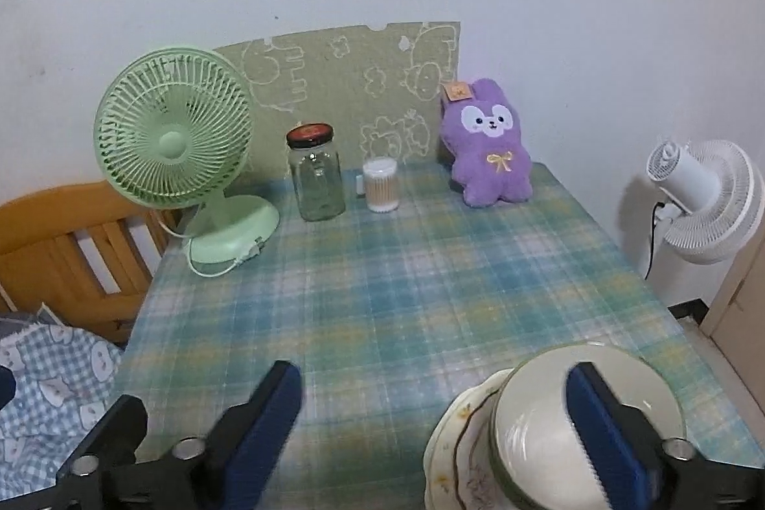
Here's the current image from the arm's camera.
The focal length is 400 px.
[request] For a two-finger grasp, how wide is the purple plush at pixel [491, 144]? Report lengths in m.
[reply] 0.125 meters
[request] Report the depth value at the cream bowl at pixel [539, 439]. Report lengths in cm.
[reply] 21.7 centimeters
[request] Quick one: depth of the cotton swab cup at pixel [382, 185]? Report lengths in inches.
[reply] 23.7 inches
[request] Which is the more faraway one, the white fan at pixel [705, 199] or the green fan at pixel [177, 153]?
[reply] The white fan
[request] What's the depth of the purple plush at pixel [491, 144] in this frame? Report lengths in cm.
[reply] 61.2 centimeters
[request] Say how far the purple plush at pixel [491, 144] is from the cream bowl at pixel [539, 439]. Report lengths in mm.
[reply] 491 millimeters
